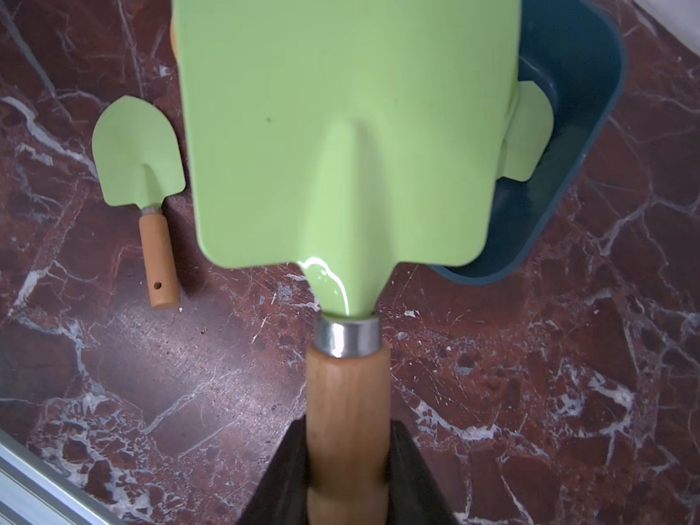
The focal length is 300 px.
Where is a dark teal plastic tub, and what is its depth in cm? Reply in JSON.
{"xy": [572, 51], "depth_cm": 27.4}
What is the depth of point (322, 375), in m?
0.07
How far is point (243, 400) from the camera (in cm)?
28.6
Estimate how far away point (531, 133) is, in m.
0.29
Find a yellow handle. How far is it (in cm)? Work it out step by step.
Pixel: (160, 272)
Edges: (152, 213), (166, 307)
Span in the image = sqrt((166 - 152)^2 + (307 - 213)^2) = 95 px
Real span ≈ 8.2 cm
Distance = focal length * real span / span in the image = 300 * 8.2 / 95 = 25.9 cm
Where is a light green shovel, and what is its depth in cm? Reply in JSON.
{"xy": [362, 113], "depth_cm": 6.9}
